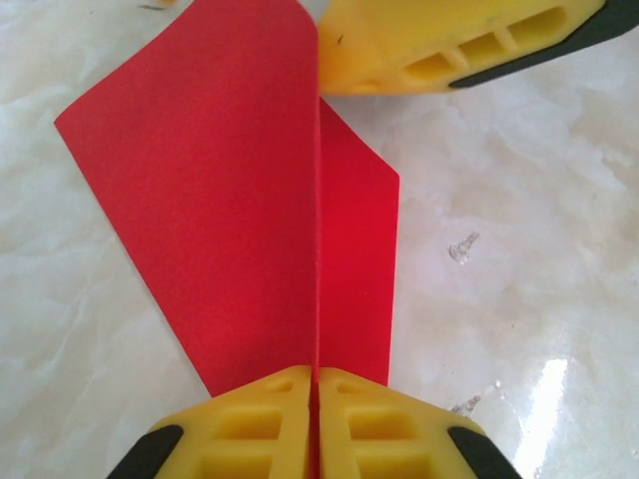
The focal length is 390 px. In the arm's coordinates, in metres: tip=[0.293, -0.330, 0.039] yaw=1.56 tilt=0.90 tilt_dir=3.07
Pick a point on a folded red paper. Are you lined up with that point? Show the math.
Folded red paper: at (250, 190)
Where the gripper would land if lowered straight down: (309, 394)
Error right in the image ≈ -0.022 m
Error up in the image ≈ 0.065 m
Image right, in the arm's axes = (cos(yaw), sin(yaw)) = (cos(1.56), sin(1.56)) = (0.011, 1.000)
Image up, in the arm's axes = (-sin(yaw), cos(yaw)) = (-1.000, 0.011)
Move = error right × image right + error up × image up = -0.022 × (0.011, 1.000) + 0.065 × (-1.000, 0.011) = (-0.065, -0.021) m
Goal = tip + move = (0.293, -0.330) + (-0.065, -0.021) = (0.228, -0.351) m
Distance to move = √((-0.065)² + (-0.021)²) = 0.068 m
Lined up (within 0.02 m)? 0.068 ≥ 0.02, so no
